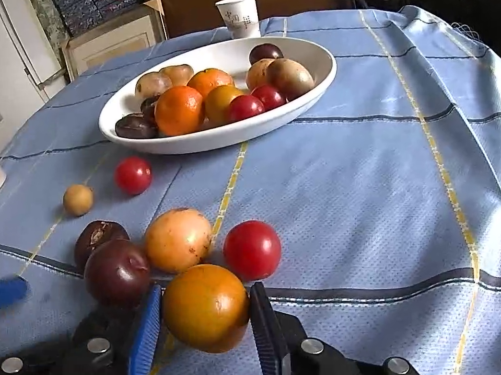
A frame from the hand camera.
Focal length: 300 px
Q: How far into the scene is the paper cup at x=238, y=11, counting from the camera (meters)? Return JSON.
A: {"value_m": 0.416}
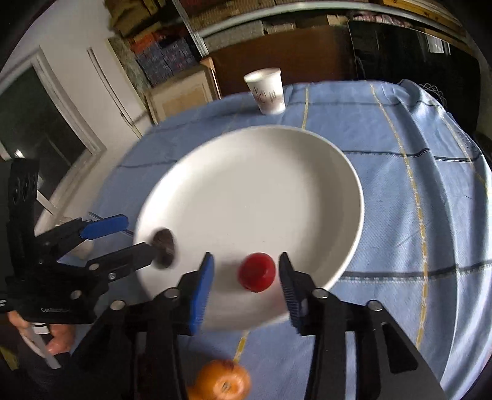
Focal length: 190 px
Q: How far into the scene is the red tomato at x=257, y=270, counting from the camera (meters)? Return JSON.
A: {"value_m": 0.137}
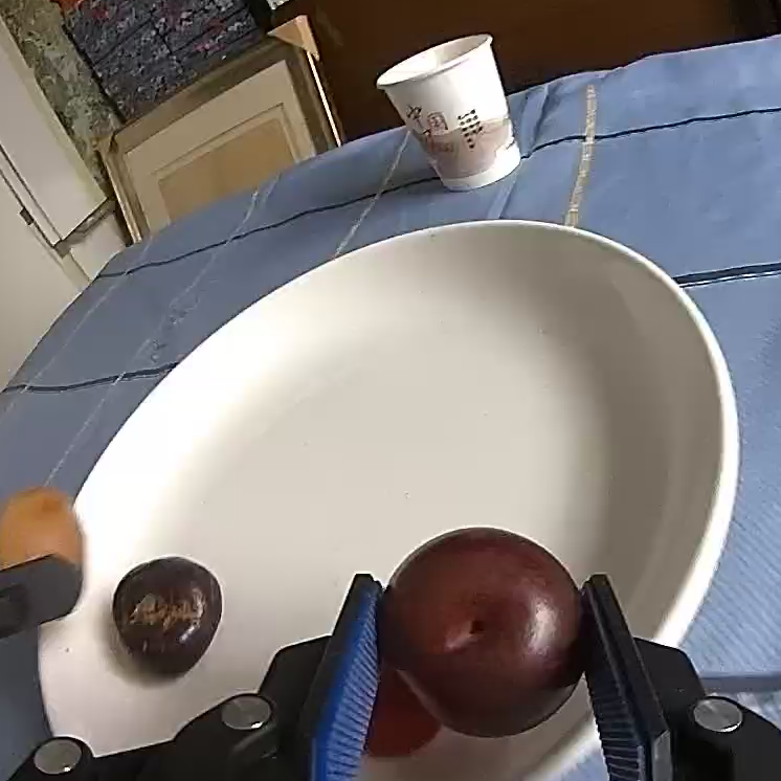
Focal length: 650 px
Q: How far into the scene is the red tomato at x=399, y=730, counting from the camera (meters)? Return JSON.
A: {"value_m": 0.137}
